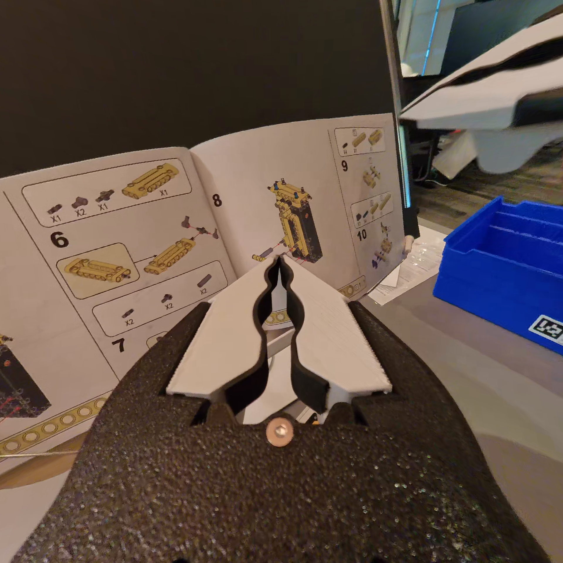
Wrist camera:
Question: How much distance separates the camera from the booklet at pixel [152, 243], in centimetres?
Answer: about 12.4 cm

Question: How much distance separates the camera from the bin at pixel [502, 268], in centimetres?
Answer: about 28.4 cm

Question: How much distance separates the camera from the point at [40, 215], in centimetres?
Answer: about 10.2 cm

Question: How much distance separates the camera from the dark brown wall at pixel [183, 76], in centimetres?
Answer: about 12.4 cm

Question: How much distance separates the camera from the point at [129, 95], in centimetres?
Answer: about 11.3 cm

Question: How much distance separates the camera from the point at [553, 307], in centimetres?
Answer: about 26.6 cm

